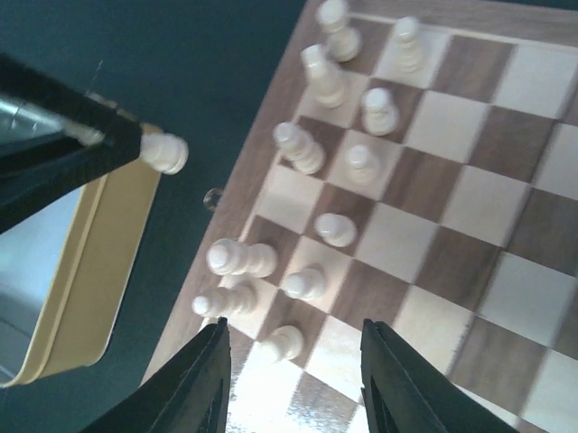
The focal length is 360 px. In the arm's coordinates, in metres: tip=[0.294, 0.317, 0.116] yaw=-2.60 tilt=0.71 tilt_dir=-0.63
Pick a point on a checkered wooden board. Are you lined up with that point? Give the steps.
Checkered wooden board: pixel (462, 257)
Where the gripper would land if it went straight down: (348, 315)
Gap right in the picture: about 0.053 m
Gap up in the picture: about 0.026 m
Picture right, in the arm's axes = (cos(yaw), sin(yaw)) = (cos(-2.60), sin(-2.60)) = (-0.857, -0.516)
Picture up, in the arm's axes = (-sin(yaw), cos(yaw)) = (0.516, -0.857)
Move = gap right * picture right + gap up * picture up = 0.053 * (-0.857, -0.516) + 0.026 * (0.516, -0.857) = (-0.032, -0.050) m
New position = tip + move = (0.294, 0.317) + (-0.032, -0.050) = (0.262, 0.267) m
Distance to move = sqrt((-0.032)^2 + (-0.050)^2) = 0.059 m
Lined up (within 0.02 m)? 0.059 >= 0.02, so no
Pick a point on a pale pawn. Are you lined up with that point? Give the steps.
Pale pawn: pixel (295, 143)
Where the gripper would land if it went straight down: (348, 315)
Gap right in the picture: about -0.014 m
Gap up in the picture: about 0.076 m
Picture right, in the arm's axes = (cos(yaw), sin(yaw)) = (cos(-2.60), sin(-2.60)) = (-0.857, -0.516)
Picture up, in the arm's axes = (-sin(yaw), cos(yaw)) = (0.516, -0.857)
Move = gap right * picture right + gap up * picture up = -0.014 * (-0.857, -0.516) + 0.076 * (0.516, -0.857) = (0.051, -0.058) m
New position = tip + move = (0.294, 0.317) + (0.051, -0.058) = (0.345, 0.259) m
Distance to move = sqrt(0.051^2 + (-0.058)^2) = 0.077 m
Lined up (within 0.02 m)? 0.077 >= 0.02, so no
